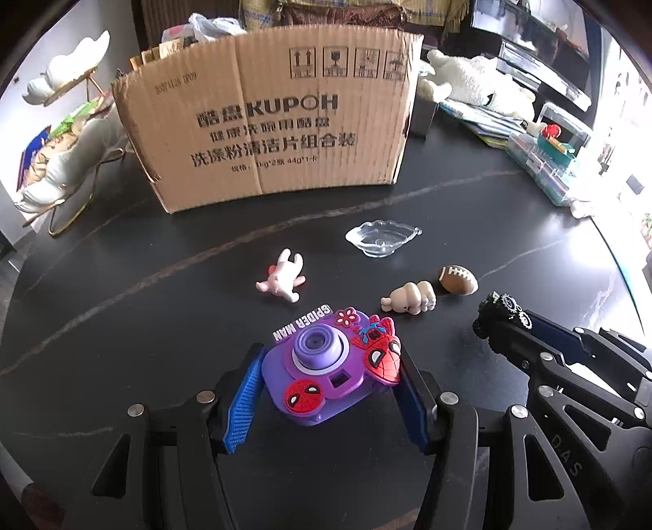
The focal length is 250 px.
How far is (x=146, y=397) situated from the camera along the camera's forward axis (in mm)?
133

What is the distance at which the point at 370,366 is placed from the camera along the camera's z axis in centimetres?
9.5

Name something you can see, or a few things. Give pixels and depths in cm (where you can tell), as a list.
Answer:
- white bunny figurine [280, 277]: 16.3 cm
- toy football [458, 279]: 16.2 cm
- clear leaf-shaped dish [380, 238]
- open KUPOH cardboard box [269, 121]: 15.7 cm
- black table [121, 285]: 17.8 cm
- beige figurine [411, 299]: 15.3 cm

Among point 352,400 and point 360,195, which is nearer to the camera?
point 352,400

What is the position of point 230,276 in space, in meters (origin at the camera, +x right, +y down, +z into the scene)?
(-0.073, -0.006, 0.183)

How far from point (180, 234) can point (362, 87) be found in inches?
7.88

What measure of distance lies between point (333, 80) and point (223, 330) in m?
0.192

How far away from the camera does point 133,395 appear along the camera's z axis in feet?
0.434

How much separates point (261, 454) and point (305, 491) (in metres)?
0.035

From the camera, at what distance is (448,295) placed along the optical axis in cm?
17.4

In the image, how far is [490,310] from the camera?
13.0 centimetres

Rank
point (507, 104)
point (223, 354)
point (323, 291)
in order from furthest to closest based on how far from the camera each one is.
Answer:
point (507, 104) → point (323, 291) → point (223, 354)

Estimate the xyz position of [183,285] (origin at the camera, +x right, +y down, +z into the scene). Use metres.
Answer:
(-0.114, 0.002, 0.178)

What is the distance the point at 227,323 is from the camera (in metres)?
0.164

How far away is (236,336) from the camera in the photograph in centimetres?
16.0

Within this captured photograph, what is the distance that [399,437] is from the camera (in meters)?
0.127

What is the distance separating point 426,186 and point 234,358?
24.0 centimetres

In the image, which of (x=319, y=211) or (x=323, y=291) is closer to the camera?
(x=323, y=291)
